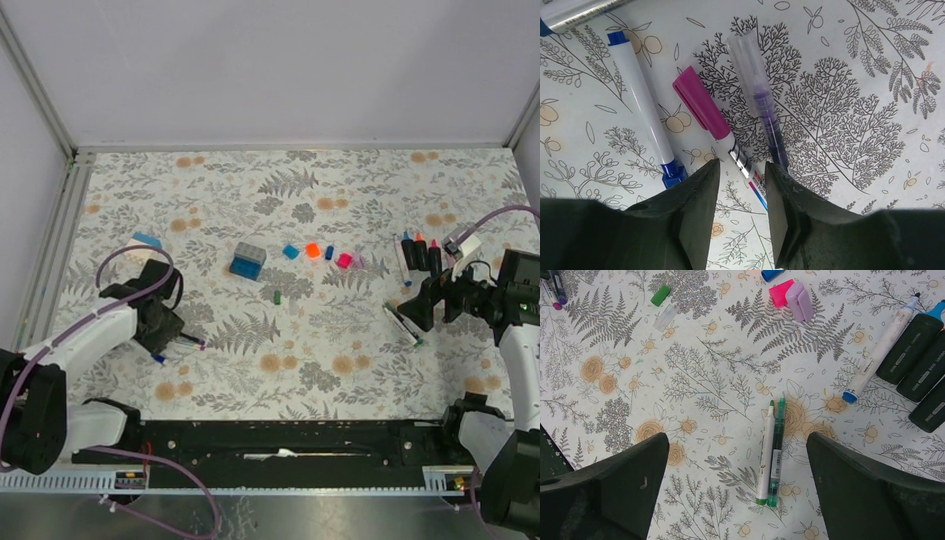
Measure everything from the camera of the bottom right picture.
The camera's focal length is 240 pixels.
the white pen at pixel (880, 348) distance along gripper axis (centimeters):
12.5
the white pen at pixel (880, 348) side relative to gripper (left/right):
right
